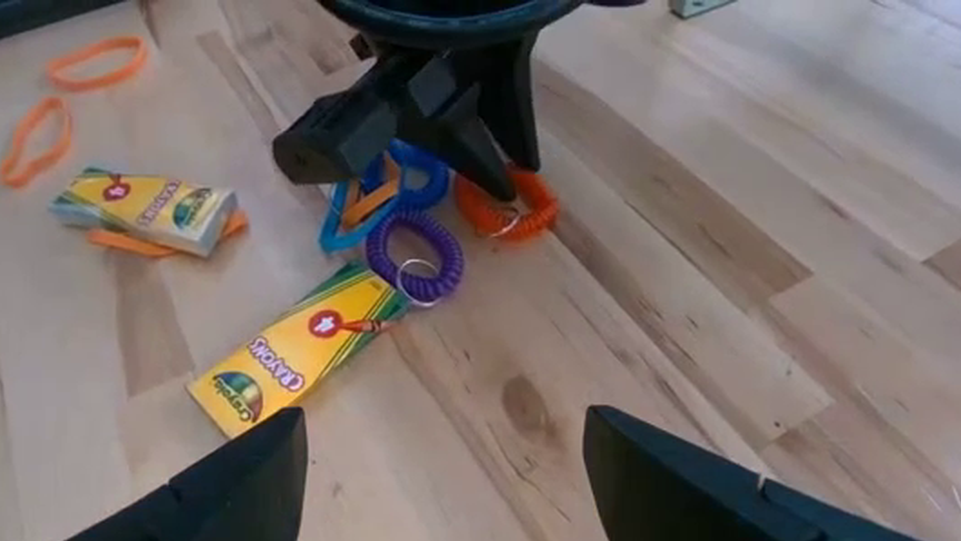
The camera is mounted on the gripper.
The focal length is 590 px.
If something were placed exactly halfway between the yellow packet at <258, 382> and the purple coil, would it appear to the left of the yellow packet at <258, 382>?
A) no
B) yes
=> A
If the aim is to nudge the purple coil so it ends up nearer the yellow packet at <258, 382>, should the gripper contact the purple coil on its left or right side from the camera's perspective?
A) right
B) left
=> A
